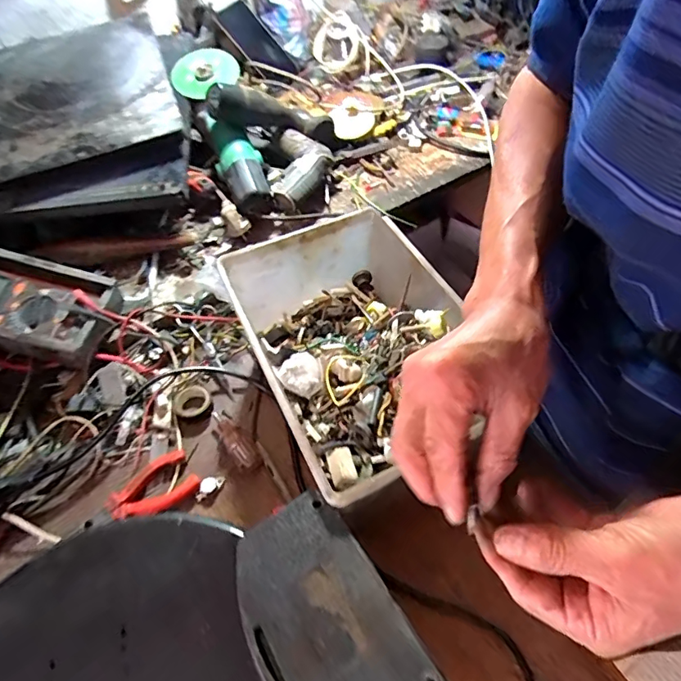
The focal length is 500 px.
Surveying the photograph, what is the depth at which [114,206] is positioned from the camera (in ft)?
2.172

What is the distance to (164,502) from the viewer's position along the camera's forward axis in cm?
50.5

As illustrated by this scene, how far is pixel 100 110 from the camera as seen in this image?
704mm

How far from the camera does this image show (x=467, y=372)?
27.5cm

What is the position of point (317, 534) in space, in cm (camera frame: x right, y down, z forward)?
(-1.7, 14.2, 36.5)

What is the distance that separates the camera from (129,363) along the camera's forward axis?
0.611 meters

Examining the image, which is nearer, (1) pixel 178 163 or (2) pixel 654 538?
(2) pixel 654 538

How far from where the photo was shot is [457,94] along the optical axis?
0.904 meters

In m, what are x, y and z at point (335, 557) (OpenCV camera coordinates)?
(-0.003, 0.154, 0.354)

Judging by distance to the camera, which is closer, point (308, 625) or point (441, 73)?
point (308, 625)

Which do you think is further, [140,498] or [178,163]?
[178,163]

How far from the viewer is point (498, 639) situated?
0.437m

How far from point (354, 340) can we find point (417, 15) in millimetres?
811

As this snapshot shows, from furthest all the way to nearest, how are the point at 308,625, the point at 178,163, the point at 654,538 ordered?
the point at 178,163, the point at 308,625, the point at 654,538

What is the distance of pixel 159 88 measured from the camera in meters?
0.723

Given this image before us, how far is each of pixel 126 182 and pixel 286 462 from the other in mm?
423

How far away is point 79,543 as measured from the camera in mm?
391

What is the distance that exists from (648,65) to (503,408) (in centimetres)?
17.9

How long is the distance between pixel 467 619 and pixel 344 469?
0.193m

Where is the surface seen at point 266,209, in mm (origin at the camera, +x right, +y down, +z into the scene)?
(-105, -186, 707)

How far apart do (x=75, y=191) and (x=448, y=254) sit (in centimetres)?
112.8

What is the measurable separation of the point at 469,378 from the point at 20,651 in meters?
0.369

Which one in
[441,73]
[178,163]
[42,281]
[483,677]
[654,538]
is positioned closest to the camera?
[654,538]
